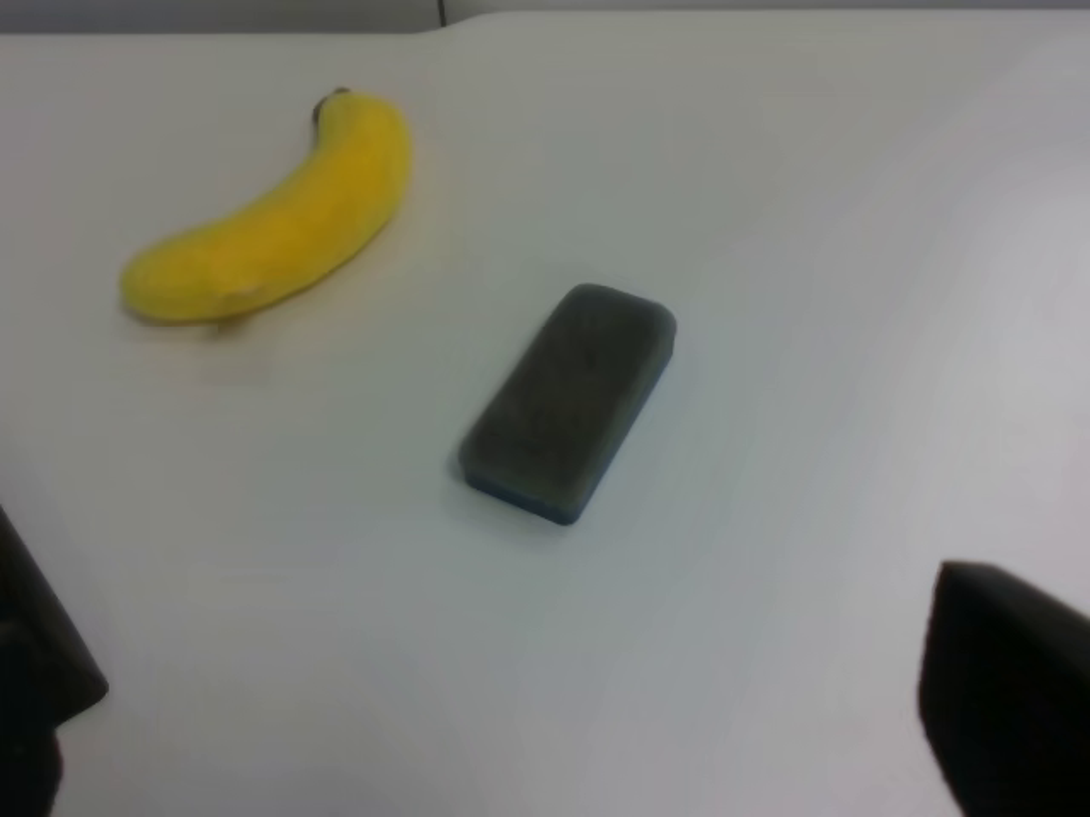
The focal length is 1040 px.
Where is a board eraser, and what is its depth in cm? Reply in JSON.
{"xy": [571, 400], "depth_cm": 43.4}
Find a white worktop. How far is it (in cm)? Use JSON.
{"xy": [818, 256], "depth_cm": 50.3}
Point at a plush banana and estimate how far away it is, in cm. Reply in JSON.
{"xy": [275, 211], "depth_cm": 48.9}
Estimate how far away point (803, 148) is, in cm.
54.9
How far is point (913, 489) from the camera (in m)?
0.427
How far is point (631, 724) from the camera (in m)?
0.372
